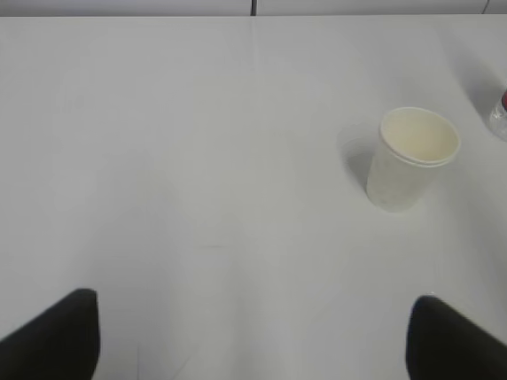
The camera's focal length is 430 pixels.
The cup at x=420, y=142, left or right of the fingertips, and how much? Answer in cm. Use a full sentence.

To line the gripper up with the cup at x=420, y=142, it needs to move 15.9cm to the right.

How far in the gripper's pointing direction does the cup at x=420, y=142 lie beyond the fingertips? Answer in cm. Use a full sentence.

Along where the gripper points, the separation between its tips and the cup at x=420, y=142 is 31.9cm.

